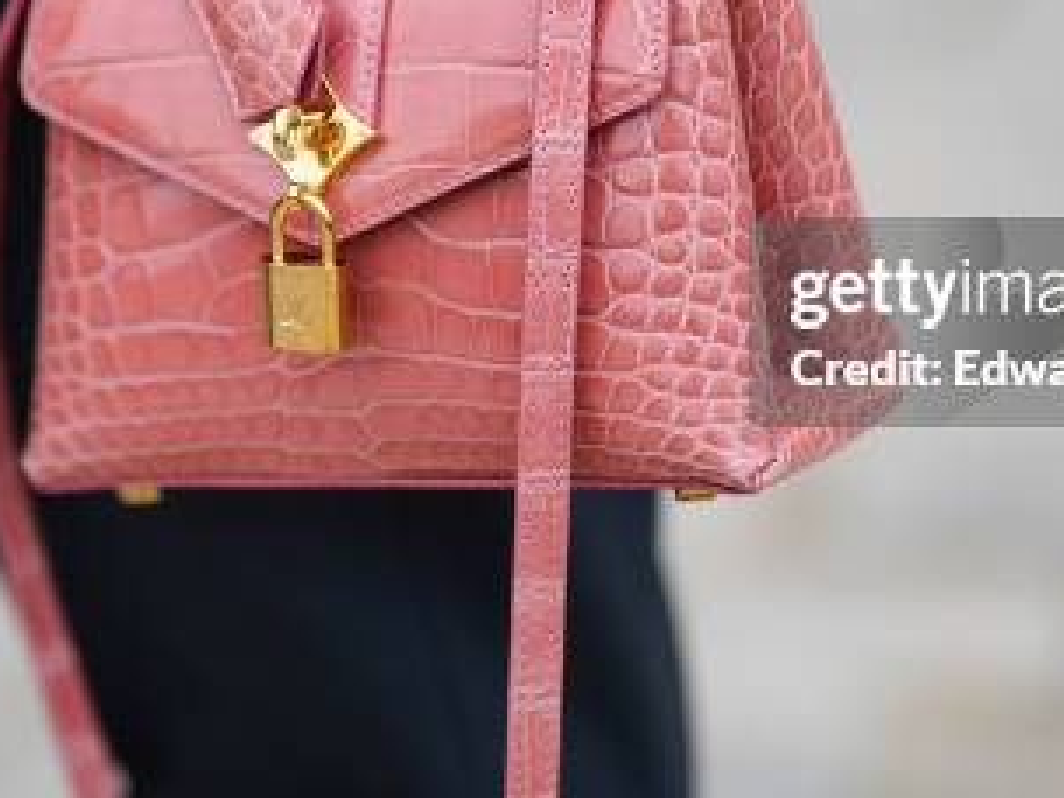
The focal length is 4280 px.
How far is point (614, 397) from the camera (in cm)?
93.2
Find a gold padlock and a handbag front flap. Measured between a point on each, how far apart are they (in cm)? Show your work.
Gold padlock: pixel (306, 285), depth ≈ 94.4 cm
Handbag front flap: pixel (421, 71), depth ≈ 94.1 cm
Offset across the image ≈ 5.4 cm
Depth offset = 94.4 - 94.1 = 0.3 cm
Total distance = √(offset across the image² + depth offset²) = √(5.4² + 0.3²) = 5.4 cm
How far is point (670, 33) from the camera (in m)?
0.924
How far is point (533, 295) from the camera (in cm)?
92.2
